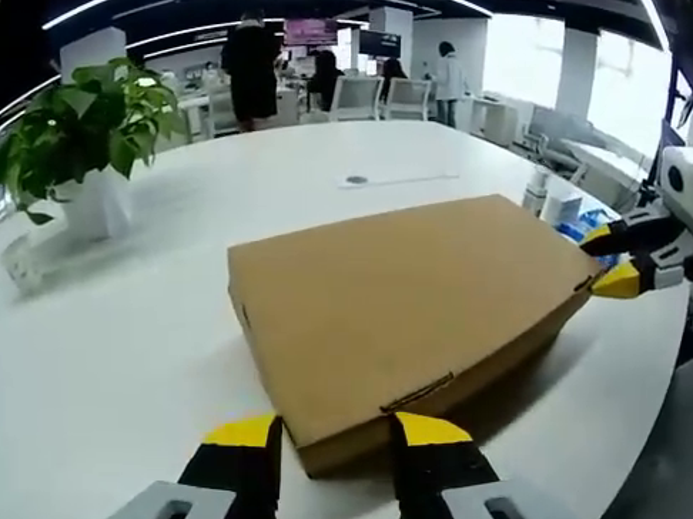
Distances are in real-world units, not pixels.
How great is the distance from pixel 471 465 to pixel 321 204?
1.441 feet

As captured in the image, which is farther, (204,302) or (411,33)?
(411,33)

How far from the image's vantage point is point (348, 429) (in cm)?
10.8

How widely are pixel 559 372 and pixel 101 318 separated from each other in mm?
496

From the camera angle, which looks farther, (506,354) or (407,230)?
(407,230)

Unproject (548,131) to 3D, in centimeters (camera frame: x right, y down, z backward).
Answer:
(306.2, -200.8, -353.5)

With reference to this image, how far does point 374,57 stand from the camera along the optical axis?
3.33 meters

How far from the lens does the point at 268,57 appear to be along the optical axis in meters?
2.16

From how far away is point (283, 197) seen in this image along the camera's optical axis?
19.48 inches

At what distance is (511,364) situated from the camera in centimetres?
16.6

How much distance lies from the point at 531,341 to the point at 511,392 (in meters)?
0.08

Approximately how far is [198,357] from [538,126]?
513.3 centimetres

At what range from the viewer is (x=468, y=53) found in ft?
15.09

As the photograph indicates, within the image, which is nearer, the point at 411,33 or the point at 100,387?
the point at 100,387

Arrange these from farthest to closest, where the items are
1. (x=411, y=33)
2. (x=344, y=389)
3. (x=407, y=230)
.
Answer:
(x=411, y=33)
(x=407, y=230)
(x=344, y=389)

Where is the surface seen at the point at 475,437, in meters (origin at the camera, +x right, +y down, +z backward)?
(0.099, 0.131, -0.183)

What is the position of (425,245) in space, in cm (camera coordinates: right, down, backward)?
(5.6, -1.0, -21.0)

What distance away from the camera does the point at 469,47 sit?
4526 millimetres

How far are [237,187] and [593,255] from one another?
563 millimetres

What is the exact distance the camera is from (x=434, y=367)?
13.1cm

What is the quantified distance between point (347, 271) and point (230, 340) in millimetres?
143

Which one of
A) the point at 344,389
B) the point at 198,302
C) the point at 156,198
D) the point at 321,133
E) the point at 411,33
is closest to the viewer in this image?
the point at 344,389

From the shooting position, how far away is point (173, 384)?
20.9cm
